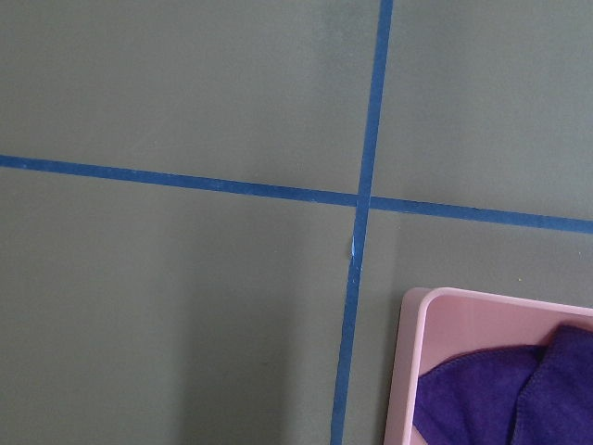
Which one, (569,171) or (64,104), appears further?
(64,104)

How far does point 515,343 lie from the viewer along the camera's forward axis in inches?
13.11

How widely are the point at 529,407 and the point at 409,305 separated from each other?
0.132 m

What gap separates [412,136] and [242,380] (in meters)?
0.240

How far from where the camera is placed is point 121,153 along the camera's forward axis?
1.185ft

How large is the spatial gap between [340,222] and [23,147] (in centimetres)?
27.8

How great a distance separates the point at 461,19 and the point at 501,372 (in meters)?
0.280

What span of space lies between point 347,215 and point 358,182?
2.8 cm

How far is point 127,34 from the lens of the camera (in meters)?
0.365

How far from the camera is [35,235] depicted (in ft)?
1.191

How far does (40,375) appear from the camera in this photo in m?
0.357

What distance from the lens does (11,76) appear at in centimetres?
37.0

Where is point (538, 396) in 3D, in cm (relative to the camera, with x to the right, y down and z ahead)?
(18.0, 13.1, 31.9)

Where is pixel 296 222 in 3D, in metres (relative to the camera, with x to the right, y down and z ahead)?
(-0.001, 0.001, 0.349)

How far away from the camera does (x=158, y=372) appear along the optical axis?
0.351 metres

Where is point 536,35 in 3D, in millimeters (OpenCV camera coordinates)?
(191, -149, 343)

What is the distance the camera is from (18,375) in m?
0.358

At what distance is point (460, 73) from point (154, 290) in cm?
30.6

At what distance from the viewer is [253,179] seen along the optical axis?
35.3 cm

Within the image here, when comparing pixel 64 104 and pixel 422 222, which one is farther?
pixel 64 104
